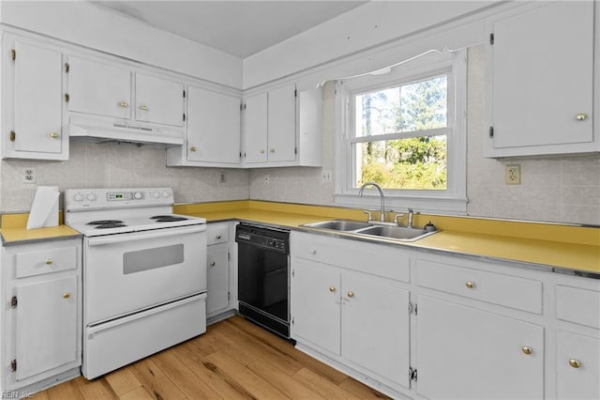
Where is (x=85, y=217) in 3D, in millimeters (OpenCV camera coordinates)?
(-1662, 135, 2459)

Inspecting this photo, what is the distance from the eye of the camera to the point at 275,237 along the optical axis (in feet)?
8.12

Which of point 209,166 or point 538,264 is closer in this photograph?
point 538,264

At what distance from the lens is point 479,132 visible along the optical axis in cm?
211

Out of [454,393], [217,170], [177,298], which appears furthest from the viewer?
[217,170]

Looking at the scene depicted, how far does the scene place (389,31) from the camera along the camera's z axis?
218 centimetres

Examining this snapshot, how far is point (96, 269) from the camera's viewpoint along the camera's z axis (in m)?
2.00

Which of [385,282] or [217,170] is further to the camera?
[217,170]

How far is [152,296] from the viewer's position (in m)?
2.26

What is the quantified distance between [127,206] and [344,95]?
214 cm

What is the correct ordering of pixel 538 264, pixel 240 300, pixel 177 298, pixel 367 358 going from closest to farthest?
pixel 538 264, pixel 367 358, pixel 177 298, pixel 240 300

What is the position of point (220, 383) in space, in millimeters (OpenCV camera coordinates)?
(-492, 1138, 1968)

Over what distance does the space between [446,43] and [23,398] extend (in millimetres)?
3274

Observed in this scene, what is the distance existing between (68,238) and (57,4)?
1630 mm

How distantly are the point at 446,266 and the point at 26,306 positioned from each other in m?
2.36

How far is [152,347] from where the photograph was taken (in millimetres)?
2260

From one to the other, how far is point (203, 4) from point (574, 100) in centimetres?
241

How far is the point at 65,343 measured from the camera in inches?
77.5

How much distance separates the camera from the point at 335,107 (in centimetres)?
296

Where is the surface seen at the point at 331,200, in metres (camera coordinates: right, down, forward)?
(0.30, 0.00, 2.99)

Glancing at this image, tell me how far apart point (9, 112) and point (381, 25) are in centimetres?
254

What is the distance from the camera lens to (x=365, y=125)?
2857mm
